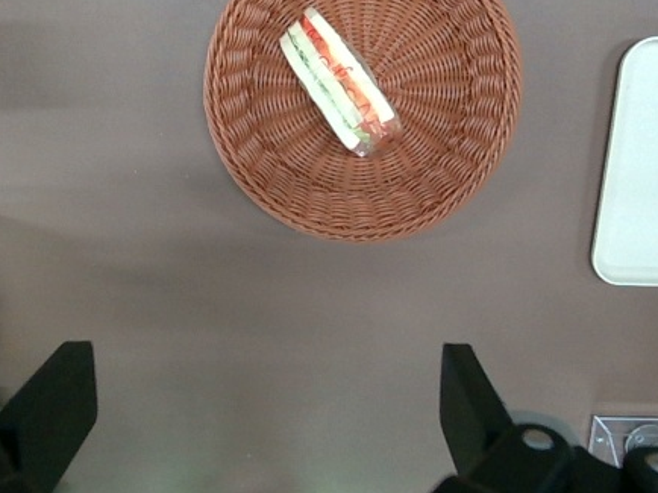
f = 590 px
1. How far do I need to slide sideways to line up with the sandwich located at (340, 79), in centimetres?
Estimate: 3.5cm right.
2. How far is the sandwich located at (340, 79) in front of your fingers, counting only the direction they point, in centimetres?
I'd say 35.3cm.
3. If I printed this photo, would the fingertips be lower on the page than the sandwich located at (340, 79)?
Yes.
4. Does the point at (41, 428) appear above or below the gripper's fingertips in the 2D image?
The point at (41, 428) appears below the gripper's fingertips in the 2D image.
